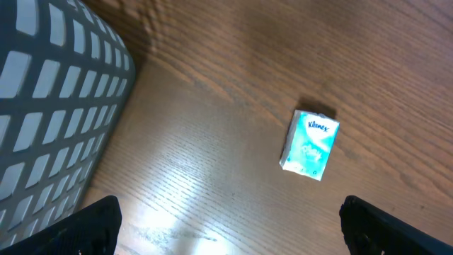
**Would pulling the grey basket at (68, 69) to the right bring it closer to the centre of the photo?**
yes

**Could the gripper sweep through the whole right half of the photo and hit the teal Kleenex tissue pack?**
yes

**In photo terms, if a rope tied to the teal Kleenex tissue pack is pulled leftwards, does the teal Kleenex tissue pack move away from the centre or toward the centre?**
toward the centre

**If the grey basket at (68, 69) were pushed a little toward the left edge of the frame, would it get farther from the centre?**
yes

